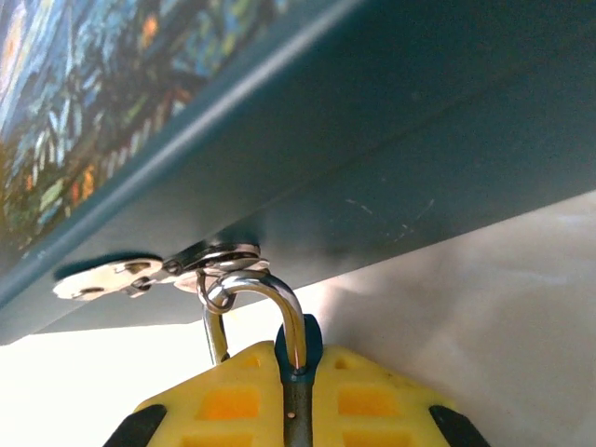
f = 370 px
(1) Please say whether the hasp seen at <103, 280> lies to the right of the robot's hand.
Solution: no
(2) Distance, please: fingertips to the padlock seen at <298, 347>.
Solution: 0.7 inches
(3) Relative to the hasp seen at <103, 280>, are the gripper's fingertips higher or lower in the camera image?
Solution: lower
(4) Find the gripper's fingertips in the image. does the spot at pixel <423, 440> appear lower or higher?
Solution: lower
